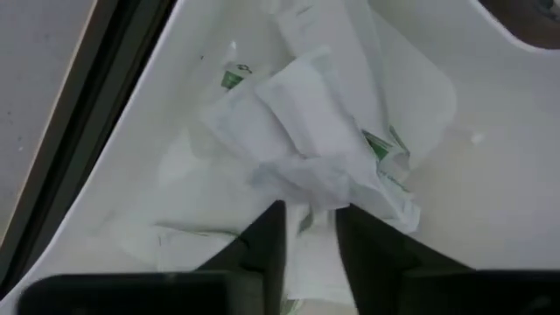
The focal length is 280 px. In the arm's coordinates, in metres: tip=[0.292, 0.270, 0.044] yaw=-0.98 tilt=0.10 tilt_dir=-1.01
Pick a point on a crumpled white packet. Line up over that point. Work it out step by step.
Crumpled white packet: at (305, 139)
Going straight down, the gripper lands at: (303, 197)
Gap right in the image ≈ 0.000 m
Gap up in the image ≈ 0.025 m
Image right, in the arm's axes = (cos(yaw), sin(yaw)) = (cos(-0.98), sin(-0.98)) = (0.557, -0.830)
Image up, in the arm's axes = (-sin(yaw), cos(yaw)) = (0.830, 0.557)
Move = gap right × image right + gap up × image up = 0.000 × (0.557, -0.830) + 0.025 × (0.830, 0.557) = (0.021, 0.014) m
New position = tip + move = (0.292, 0.270) + (0.021, 0.014) = (0.313, 0.284) m
Length of the move = √(0.021² + 0.014²) = 0.025 m
Lined up before moving (within 0.02 m)? 0.025 ≥ 0.02, so no
